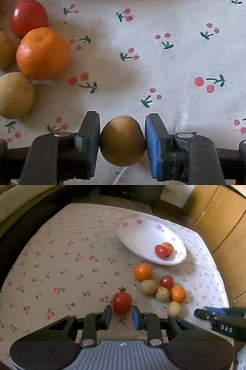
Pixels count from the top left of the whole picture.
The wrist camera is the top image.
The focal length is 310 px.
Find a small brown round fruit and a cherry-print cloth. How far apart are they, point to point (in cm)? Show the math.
Small brown round fruit: at (122, 141), depth ≈ 12.9 cm
Cherry-print cloth: at (242, 8), depth ≈ 21.7 cm
Offset in the image plane ≈ 11.4 cm
Depth offset = 21.7 − 12.9 = 8.8 cm
Straight-line distance = √(offset in the image plane² + depth offset²) = √(11.4² + 8.8²) = 14.4 cm
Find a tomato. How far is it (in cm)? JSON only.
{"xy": [29, 17], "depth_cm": 20.4}
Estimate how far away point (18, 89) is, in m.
0.180
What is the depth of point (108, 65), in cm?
20.6
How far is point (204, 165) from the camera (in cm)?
7.7
